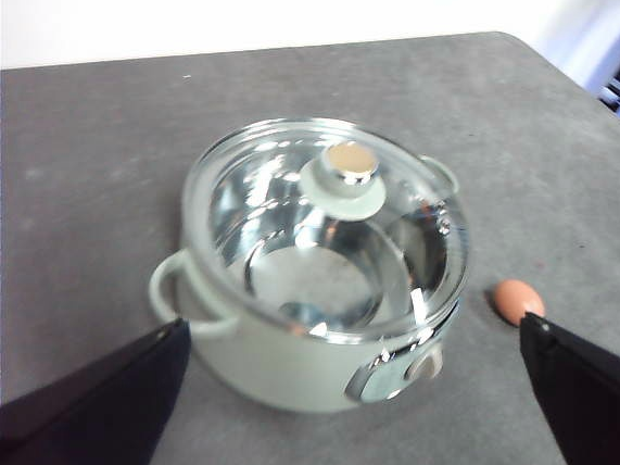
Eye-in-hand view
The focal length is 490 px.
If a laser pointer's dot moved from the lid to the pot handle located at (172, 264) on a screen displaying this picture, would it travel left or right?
left
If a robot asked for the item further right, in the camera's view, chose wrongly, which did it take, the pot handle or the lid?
the pot handle
